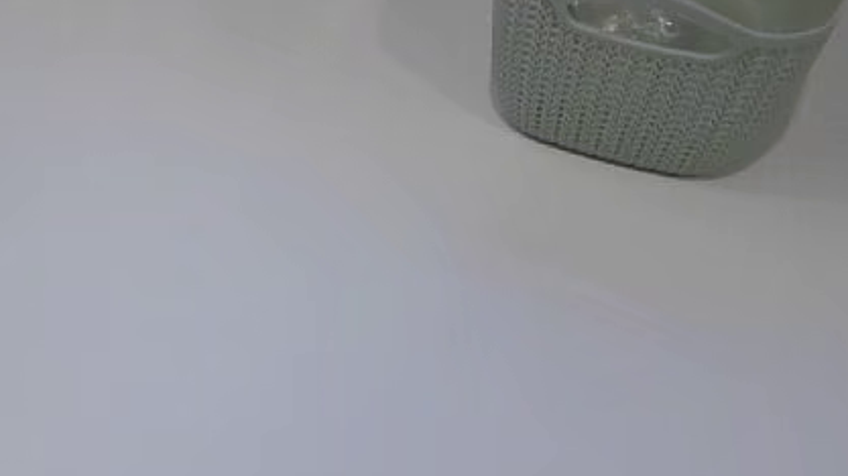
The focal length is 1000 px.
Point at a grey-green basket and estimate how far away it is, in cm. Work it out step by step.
Position in the image: (661, 80)
Opposite edges: (493, 37), (828, 37)
Span in pixels = 828 - 493 = 335 px
Physical span ~ 14.1 cm
Distance = focal length * physical span / span in pixels = 1000 * 14.1 / 335 = 42.1 cm
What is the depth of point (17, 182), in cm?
47.8
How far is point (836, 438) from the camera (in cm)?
39.6
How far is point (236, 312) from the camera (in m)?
0.431
